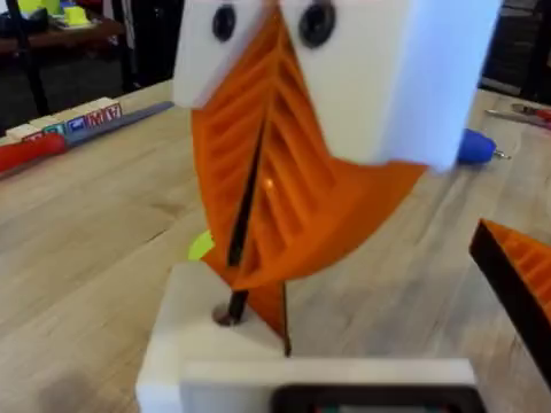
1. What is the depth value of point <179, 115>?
67.0 cm.
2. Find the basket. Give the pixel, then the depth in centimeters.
This photo doesn't show any basket.
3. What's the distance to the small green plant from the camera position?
I'd need a view that shows the small green plant, and this one doesn't.
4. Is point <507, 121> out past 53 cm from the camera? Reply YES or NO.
YES
